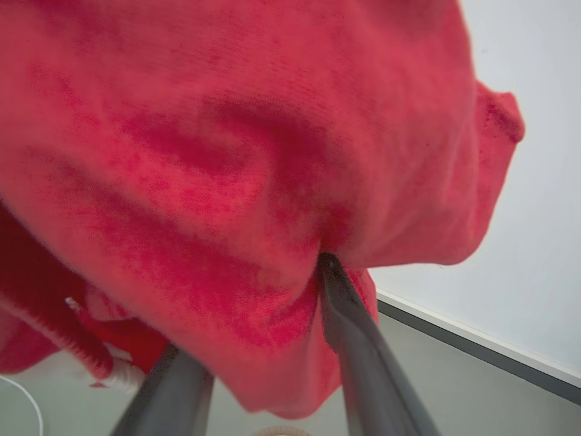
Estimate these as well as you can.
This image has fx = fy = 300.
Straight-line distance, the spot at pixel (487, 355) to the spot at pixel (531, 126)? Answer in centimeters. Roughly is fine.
~48cm

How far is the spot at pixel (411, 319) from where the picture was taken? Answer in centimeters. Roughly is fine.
~74cm

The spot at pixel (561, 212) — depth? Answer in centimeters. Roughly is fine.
~48cm

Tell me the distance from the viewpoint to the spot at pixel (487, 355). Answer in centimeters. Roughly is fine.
~63cm

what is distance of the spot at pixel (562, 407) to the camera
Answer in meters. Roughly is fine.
~0.51m

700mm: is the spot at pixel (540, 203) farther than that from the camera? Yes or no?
no

